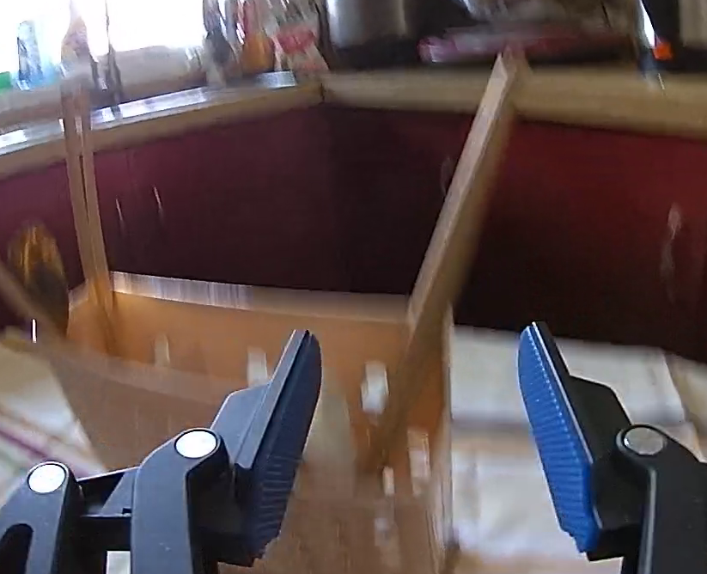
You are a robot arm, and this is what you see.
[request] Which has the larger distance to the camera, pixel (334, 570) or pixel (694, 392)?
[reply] pixel (694, 392)
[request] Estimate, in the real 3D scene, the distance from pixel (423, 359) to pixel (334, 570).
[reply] 10.9 cm
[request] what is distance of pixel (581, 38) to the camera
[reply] 71.3 cm
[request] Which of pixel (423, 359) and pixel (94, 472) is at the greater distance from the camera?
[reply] pixel (94, 472)
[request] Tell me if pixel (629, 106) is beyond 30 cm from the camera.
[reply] yes
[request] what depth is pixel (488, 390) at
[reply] 39.6 cm
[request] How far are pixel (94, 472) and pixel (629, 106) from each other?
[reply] 58.2 cm
